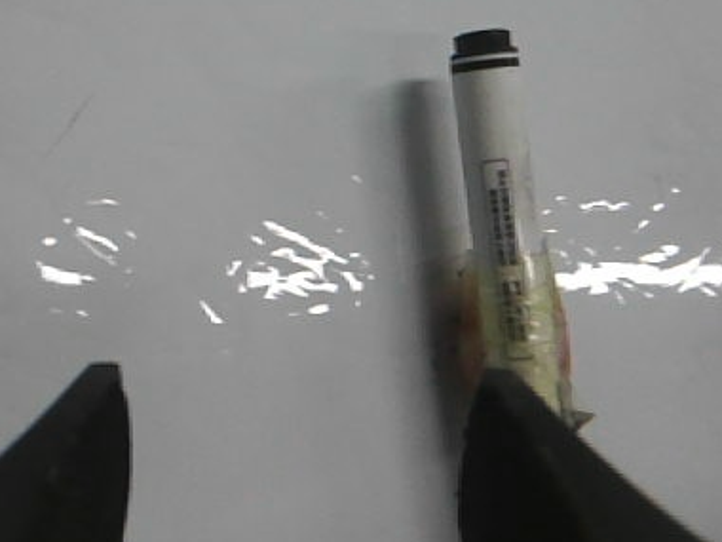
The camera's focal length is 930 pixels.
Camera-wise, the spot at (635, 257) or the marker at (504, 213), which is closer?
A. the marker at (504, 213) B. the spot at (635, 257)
A.
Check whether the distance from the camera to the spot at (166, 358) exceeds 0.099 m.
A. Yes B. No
A.
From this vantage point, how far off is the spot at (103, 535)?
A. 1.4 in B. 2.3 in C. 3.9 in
C.
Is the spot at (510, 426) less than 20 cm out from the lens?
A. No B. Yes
B.
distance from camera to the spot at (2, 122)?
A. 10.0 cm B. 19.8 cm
B.
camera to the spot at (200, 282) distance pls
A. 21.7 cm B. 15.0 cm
A.
